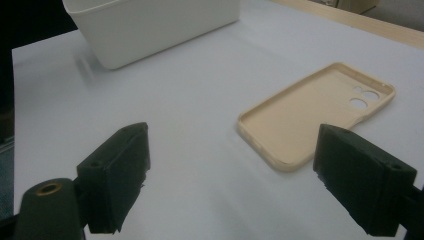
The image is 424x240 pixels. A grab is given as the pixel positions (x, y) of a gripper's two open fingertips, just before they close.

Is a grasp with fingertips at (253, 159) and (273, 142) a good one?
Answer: Yes

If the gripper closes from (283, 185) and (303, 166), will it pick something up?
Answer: No

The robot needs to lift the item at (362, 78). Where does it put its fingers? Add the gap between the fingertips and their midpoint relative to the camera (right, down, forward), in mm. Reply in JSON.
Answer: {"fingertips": [[261, 94], [282, 107]], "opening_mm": 32, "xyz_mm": [70, -23, 255]}

